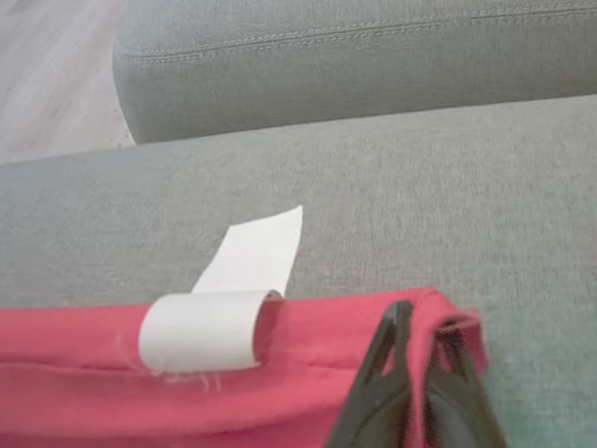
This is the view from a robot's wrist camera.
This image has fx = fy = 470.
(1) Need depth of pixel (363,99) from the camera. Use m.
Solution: 0.417 m
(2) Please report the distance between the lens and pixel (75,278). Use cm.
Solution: 25.4 cm
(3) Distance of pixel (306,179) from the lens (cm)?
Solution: 25.5 cm
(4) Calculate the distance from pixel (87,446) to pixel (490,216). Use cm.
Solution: 18.2 cm
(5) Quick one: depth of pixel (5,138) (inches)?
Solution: 46.6 in
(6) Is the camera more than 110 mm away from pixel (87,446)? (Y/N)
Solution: Y
